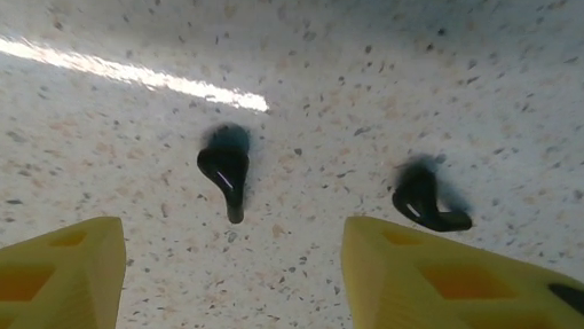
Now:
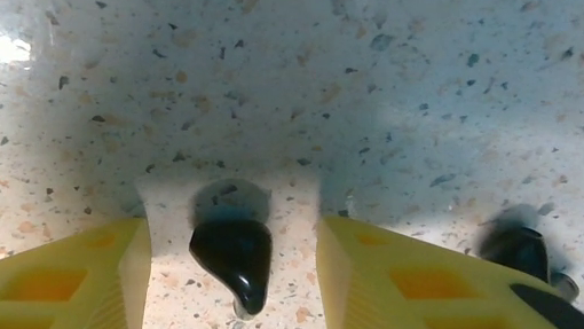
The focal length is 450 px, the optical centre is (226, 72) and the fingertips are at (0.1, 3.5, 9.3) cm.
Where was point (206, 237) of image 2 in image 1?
[207, 161]
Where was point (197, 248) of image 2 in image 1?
[203, 169]
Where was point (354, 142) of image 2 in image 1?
[299, 100]
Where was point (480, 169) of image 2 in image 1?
[387, 124]
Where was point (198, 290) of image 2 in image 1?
[205, 203]
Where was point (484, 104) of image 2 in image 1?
[381, 78]
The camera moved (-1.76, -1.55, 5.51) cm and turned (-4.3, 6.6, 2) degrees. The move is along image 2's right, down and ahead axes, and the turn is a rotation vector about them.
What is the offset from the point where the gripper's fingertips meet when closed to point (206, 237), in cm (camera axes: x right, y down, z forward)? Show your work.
Same point in image 1: (207, 161)
Lens distortion: small
With the camera's turn undone = (207, 161) rotated by (4.3, -6.6, -2) degrees = (158, 129)
Parallax in y = 129 - 237 = -108 px
Pixels from centre = 129 - 72 = 57 px
Depth = (focal length * move down - pixels from centre * move ahead) / parallax = (450 * (-1.55) - 57 * 5.51) / (-108) = (-697.5 - 314.07) / (-108) = -1011.57 / (-108) = 9.4 cm
Right of the camera = (x - centre x) * depth / focal length = (206 - 226) * 9.4 / 450 = -0.4 cm
Down from the camera = (y - centre y) * depth / focal length = (237 - 72) * 9.4 / 450 = 3.4 cm
Offset = (right, down, depth) - fingertips = (-0.4, 3.4, 9.4) - (0.1, 3.5, 9.3) = (-0.5, -0.1, 0.1) cm
Between the fingers? yes
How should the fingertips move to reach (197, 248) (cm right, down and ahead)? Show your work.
Same point in image 1: (203, 169)
Lens distortion: small
With the camera's turn undone = (203, 169) rotated by (4.3, -6.6, -2) degrees = (154, 137)
Parallax in y = 137 - 248 = -111 px
Pixels from centre = 137 - 72 = 65 px
Depth = (focal length * move down - pixels from centre * move ahead) / parallax = (450 * (-1.55) - 65 * 5.51) / (-111) = (-697.5 - 358.15) / (-111) = -1055.65 / (-111) = 9.5 cm
Right of the camera = (x - centre x) * depth / focal length = (197 - 226) * 9.5 / 450 = -0.6 cm
Down from the camera = (y - centre y) * depth / focal length = (248 - 72) * 9.5 / 450 = 3.7 cm
Offset = (right, down, depth) - fingertips = (-0.6, 3.7, 9.5) - (0.1, 3.5, 9.3) = (-0.7, 0.2, 0.2) cm
Between the fingers? yes
